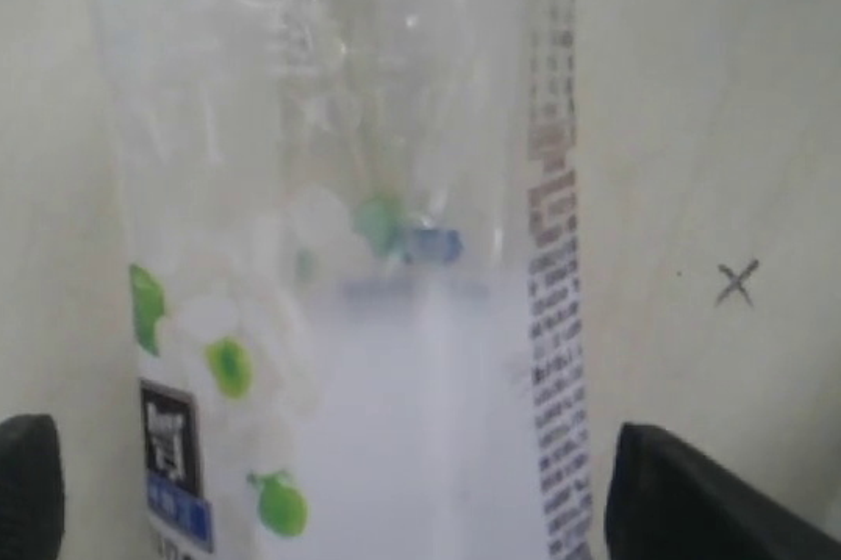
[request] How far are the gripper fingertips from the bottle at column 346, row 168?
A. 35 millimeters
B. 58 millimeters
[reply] B
